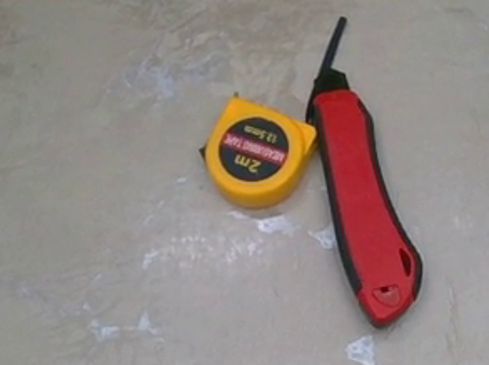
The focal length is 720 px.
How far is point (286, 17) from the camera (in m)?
0.455
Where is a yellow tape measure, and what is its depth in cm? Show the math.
Pixel: (259, 142)
Edges: (236, 204), (274, 110)
Span in the image = sqrt((274 - 236)^2 + (204 - 110)^2) = 101 px
Actual span: about 5.9 cm
Distance = focal length * actual span / span in the image = 720 * 5.9 / 101 = 42.1 cm
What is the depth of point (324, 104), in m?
0.418
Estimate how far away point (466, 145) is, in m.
0.421
